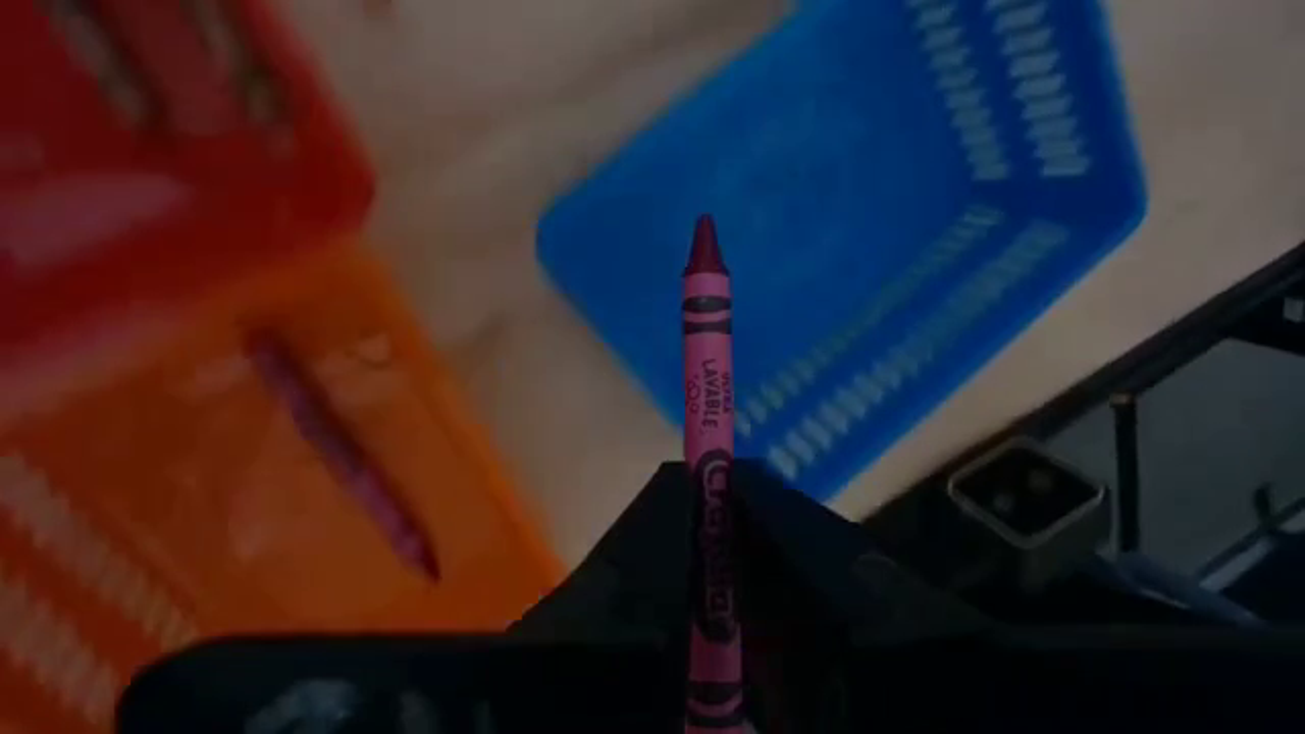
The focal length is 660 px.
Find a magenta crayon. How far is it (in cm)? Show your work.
Location: (319, 425)
Endpoints: (255, 337), (434, 577)
Size in pixels = √((434 − 255)² + (577 − 337)²) = 299 px
Actual size ≈ 9.4 cm
Distance = focal length × actual size ÷ size in pixels = 660 × 9.4 ÷ 299 = 20.7 cm
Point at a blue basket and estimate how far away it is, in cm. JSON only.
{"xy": [904, 155], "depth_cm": 22.6}
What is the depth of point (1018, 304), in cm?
19.9
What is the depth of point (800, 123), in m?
0.211
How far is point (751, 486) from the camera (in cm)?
9.0
